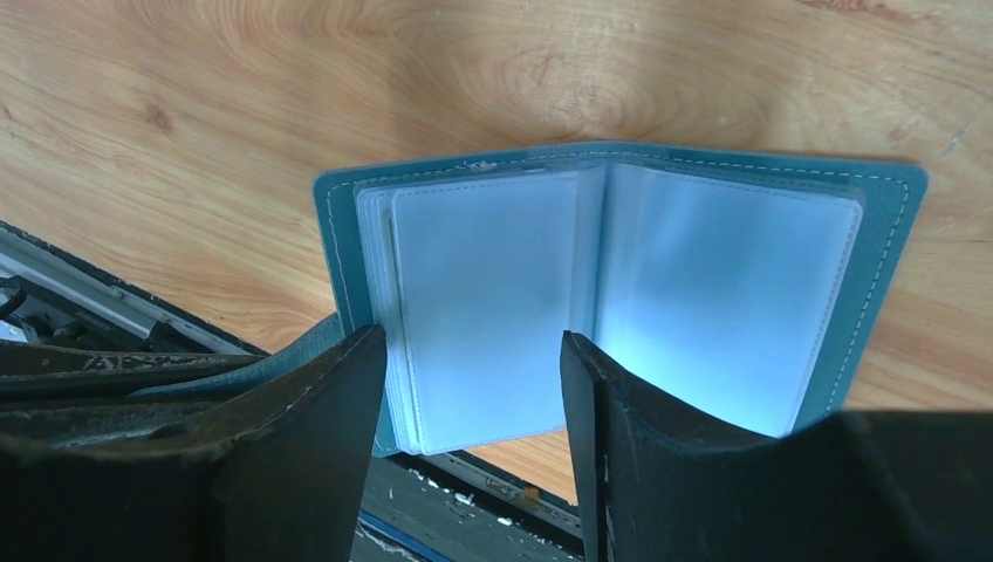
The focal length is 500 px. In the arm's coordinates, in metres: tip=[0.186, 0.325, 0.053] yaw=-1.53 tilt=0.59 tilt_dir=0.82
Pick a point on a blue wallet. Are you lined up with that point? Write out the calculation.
Blue wallet: pixel (705, 256)
Going straight down, the gripper lands at: (471, 338)
Gap right in the picture: about 0.058 m
Gap up in the picture: about 0.028 m
Picture right, in the arm's axes = (cos(yaw), sin(yaw)) = (cos(-1.53), sin(-1.53)) = (0.041, -0.999)
Picture up, in the arm's axes = (-sin(yaw), cos(yaw)) = (0.999, 0.041)
Move = gap right * picture right + gap up * picture up = 0.058 * (0.041, -0.999) + 0.028 * (0.999, 0.041) = (0.030, -0.057) m
Goal = tip + move = (0.186, 0.325) + (0.030, -0.057) = (0.216, 0.268) m
Length of the move = sqrt(0.030^2 + (-0.057)^2) = 0.064 m
Lined up (within 0.02 m)? 0.064 >= 0.02, so no
